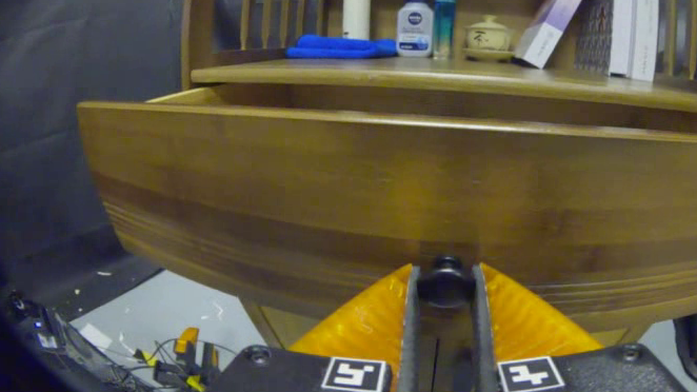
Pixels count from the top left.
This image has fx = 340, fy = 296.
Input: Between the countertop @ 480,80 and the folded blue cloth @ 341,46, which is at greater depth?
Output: the folded blue cloth
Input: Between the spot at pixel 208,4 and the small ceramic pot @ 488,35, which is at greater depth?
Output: the small ceramic pot @ 488,35
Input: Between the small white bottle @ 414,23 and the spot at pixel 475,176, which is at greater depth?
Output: the small white bottle @ 414,23
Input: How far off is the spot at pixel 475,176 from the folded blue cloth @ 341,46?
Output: about 38.2 centimetres
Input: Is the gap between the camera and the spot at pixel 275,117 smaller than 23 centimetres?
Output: yep
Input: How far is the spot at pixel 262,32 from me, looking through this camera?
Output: about 39.9 centimetres
